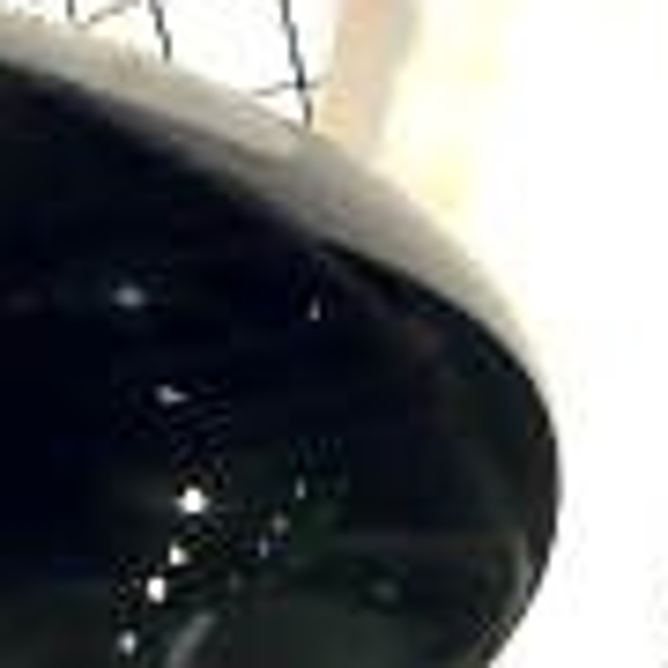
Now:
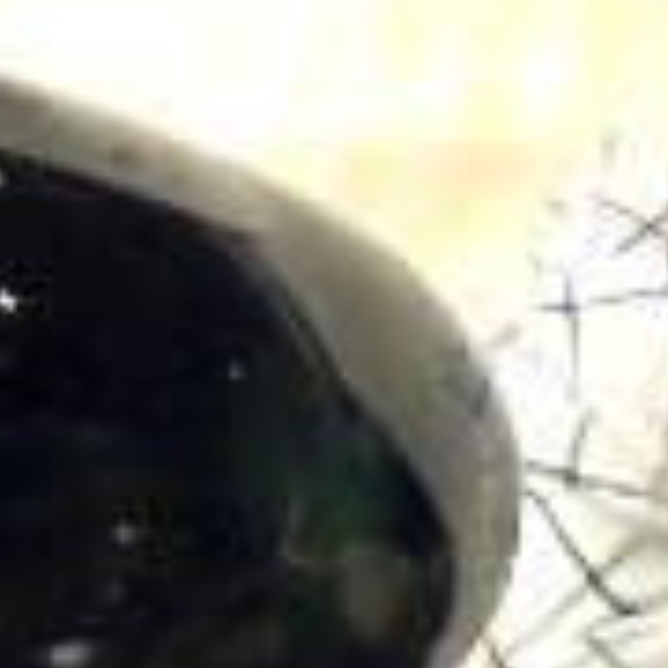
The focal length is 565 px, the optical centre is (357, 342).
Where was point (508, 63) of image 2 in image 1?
out of view
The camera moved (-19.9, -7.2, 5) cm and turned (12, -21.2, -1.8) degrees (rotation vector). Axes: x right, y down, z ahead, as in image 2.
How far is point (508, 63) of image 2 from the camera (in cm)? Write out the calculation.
Match in image 1: out of view, so can't triangulate
Depth ≈ 35.0 cm
